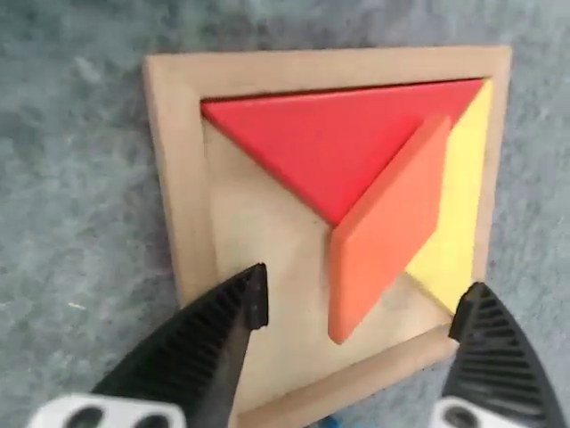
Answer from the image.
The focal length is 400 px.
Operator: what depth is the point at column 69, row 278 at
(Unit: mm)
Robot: 100mm
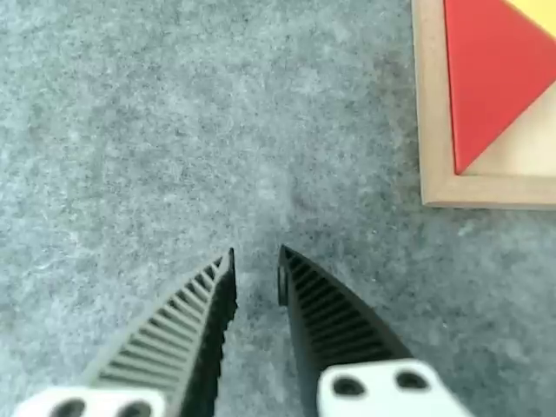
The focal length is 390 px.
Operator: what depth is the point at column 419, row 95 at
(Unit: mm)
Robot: 182mm
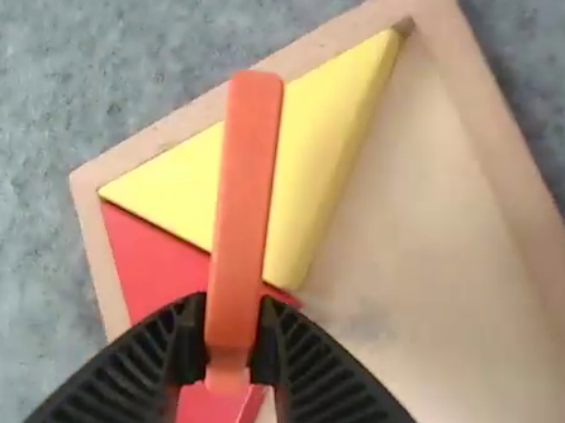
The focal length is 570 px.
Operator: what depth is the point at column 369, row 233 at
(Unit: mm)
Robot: 141mm
